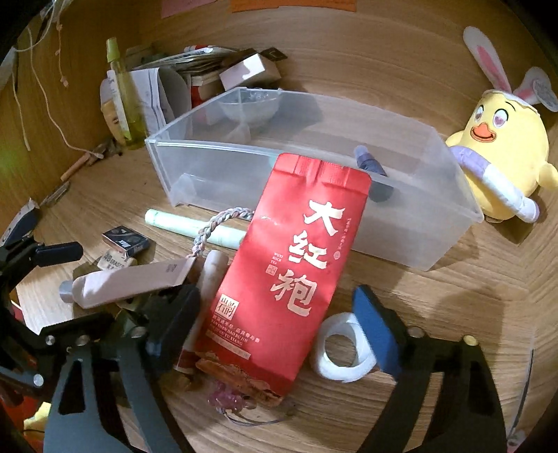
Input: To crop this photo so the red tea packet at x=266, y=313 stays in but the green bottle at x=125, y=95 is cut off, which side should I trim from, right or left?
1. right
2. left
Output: 2
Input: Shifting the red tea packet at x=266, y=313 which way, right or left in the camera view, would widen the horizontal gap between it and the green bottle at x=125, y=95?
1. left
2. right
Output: 2
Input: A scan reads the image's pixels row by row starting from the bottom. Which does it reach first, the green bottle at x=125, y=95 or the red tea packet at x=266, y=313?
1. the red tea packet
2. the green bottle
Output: 1
